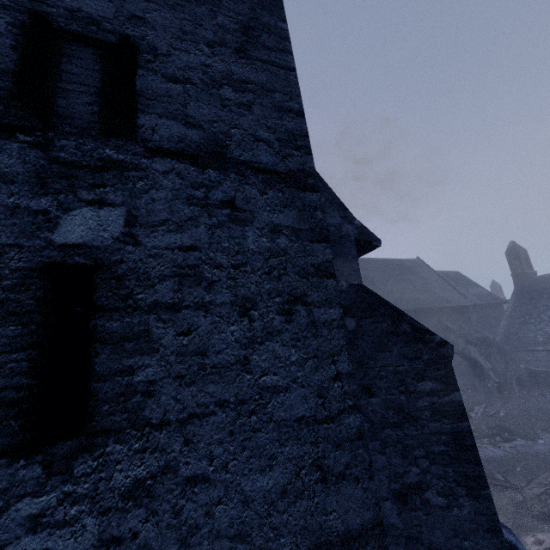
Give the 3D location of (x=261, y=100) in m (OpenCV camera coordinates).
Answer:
(-0.11, -1.43, 2.26)

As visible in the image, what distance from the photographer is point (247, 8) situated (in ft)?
8.25

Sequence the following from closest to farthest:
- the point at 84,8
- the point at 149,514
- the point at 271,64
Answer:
1. the point at 149,514
2. the point at 84,8
3. the point at 271,64

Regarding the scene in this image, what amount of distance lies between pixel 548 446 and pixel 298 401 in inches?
638

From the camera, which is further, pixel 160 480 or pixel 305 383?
pixel 305 383

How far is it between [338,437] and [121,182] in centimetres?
205

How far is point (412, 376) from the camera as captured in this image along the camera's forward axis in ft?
14.7

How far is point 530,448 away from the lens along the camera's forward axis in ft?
37.6

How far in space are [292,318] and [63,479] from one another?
4.44 feet

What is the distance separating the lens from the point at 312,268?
200cm

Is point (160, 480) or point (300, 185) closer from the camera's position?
point (160, 480)

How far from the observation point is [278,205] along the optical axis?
2.04 m

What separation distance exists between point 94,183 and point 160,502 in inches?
66.9

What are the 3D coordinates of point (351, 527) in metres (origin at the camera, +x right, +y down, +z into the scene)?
(0.44, 1.47, 1.60)

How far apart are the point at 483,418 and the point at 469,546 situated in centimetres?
1495

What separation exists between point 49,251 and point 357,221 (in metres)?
5.24

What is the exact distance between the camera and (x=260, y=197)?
6.55 ft

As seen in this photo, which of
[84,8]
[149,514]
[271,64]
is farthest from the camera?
[271,64]

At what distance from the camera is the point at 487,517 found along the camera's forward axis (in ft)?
12.7

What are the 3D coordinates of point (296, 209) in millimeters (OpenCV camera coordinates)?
(160, -500, 2090)

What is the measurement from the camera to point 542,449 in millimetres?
11258

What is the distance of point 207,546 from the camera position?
132 centimetres
